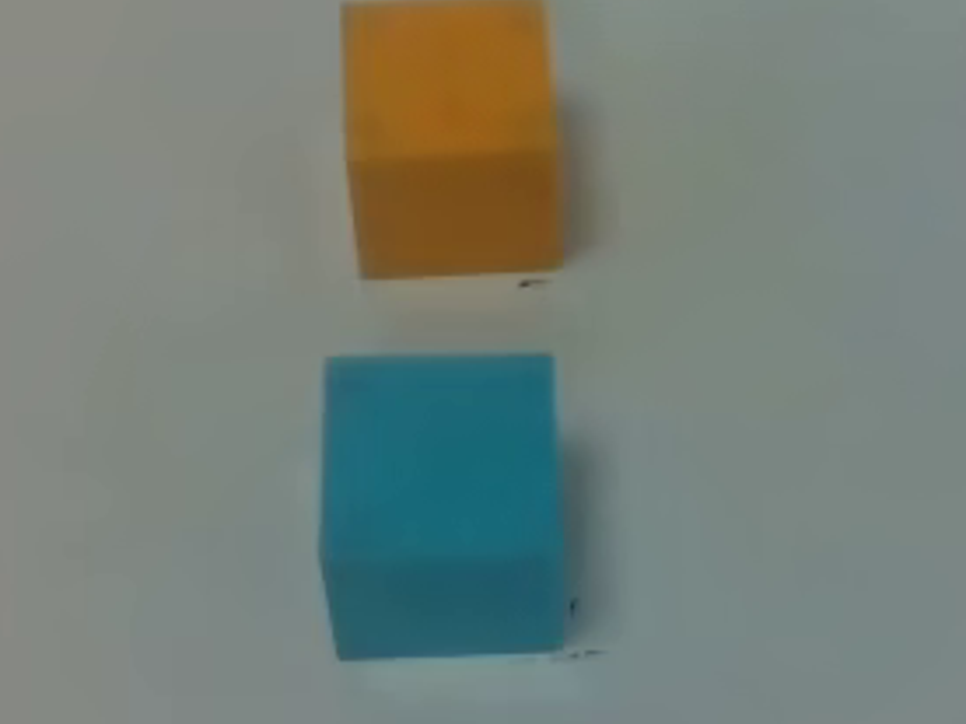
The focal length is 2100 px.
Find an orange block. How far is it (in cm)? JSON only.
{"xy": [453, 96], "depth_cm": 41.3}
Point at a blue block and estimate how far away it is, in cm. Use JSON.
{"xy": [446, 487], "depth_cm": 36.0}
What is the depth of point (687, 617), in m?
0.389
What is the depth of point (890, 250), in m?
0.444
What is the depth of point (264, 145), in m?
0.463
